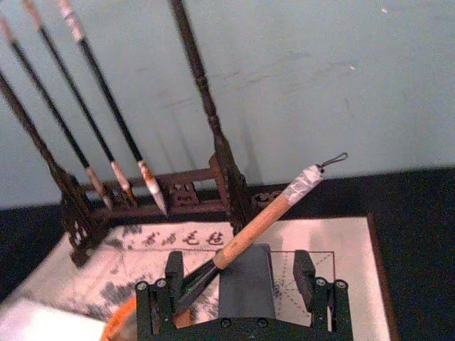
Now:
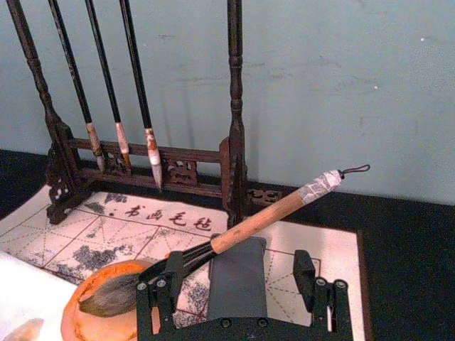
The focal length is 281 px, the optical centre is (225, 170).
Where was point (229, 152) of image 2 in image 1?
[220, 166]
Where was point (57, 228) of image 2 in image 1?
[83, 270]
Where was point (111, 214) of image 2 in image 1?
[130, 247]
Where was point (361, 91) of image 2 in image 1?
[339, 75]
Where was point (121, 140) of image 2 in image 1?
[120, 177]
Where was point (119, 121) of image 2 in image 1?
[113, 160]
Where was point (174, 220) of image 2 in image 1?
[187, 241]
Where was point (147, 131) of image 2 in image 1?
[140, 163]
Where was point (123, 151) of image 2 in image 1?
[124, 187]
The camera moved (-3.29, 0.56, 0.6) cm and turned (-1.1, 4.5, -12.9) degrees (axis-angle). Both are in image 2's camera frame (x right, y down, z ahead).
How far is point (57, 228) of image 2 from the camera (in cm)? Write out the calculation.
In image 1: (83, 270)
Lens distortion: small
With the camera's turn undone = (83, 270) rotated by (1.1, -4.5, 12.9) degrees = (36, 231)
Parallax in x = 36 - 57 = -21 px
Pixels from centre = 36 - 225 = -189 px
Depth = (focal length * move right - pixels from centre * move ahead) / parallax = (281 * (-3.29) - (-189) * 0.6) / (-21) = (-924.49 - (-113.4)) / (-21) = -811.09 / (-21) = 38.6 cm
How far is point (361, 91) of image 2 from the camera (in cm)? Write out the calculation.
In image 1: (339, 75)
Lens distortion: small
With the camera's turn undone = (339, 75) rotated by (1.1, -4.5, 12.9) degrees = (333, 97)
Parallax in x = 333 - 361 = -28 px
Pixels from centre = 333 - 225 = 108 px
Depth = (focal length * move right - pixels from centre * move ahead) / parallax = (281 * (-3.29) - 108 * 0.6) / (-28) = (-924.49 - 64.8) / (-28) = -989.29 / (-28) = 35.3 cm
